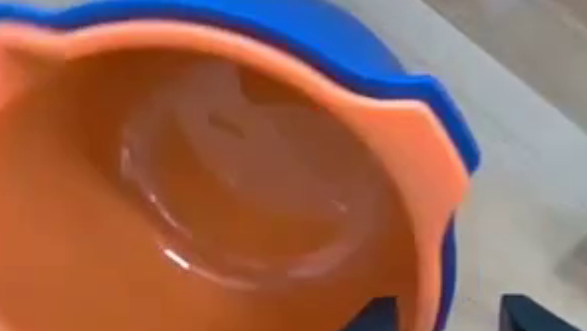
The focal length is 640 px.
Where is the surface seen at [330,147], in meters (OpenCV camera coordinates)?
(0.008, -0.004, 0.141)

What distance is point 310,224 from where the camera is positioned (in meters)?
0.146

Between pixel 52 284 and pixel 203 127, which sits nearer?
pixel 52 284

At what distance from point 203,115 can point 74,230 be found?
3.5 cm

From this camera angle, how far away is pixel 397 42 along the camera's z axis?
14.3 centimetres

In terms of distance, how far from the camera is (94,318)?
5.05 inches

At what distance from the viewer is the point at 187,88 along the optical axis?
141mm

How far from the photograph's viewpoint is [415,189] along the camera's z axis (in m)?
0.095

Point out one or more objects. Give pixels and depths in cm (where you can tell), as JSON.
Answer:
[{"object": "dark blue-purple cup", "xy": [413, 92]}, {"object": "orange cup", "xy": [175, 240], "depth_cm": 14.7}]

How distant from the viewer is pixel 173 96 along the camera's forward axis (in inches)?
5.57

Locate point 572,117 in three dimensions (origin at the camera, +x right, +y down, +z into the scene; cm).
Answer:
(6.4, -1.1, 14.0)

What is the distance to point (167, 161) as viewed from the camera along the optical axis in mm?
146

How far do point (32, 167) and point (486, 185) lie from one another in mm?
97

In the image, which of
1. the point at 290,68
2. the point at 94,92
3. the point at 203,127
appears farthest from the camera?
the point at 203,127

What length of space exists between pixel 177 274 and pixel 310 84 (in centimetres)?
7.0

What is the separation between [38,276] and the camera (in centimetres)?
12.2

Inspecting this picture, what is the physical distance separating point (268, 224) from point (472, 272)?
56 millimetres

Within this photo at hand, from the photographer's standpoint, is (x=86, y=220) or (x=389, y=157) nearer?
(x=389, y=157)
